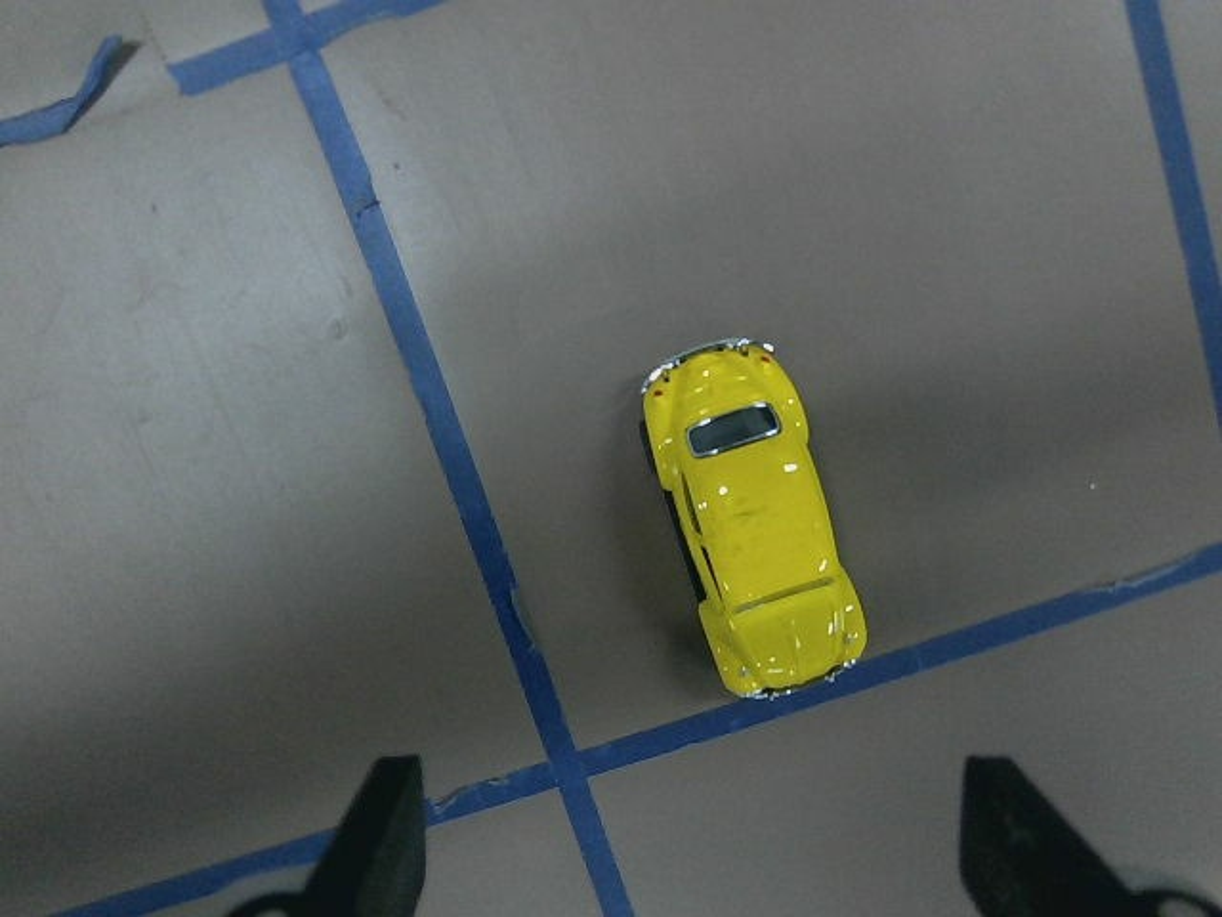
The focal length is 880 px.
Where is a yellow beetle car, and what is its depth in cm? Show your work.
Pixel: (722, 430)
Edges: (699, 348), (805, 681)
Span in pixels = √((805 - 699)² + (681 - 348)²) = 349 px
Real span ≈ 10.0 cm
Depth = focal length × real span / span in pixels = 880 × 10.0 / 349 = 25.2 cm
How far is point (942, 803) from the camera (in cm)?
29.0
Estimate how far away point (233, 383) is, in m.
0.261
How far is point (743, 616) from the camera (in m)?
0.249
